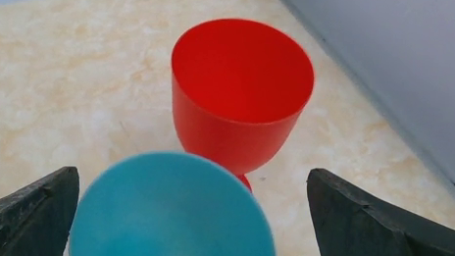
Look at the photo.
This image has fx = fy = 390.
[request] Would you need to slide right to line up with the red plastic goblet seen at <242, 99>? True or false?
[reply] true
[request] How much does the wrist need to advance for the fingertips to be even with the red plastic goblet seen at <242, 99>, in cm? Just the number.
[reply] 11.2
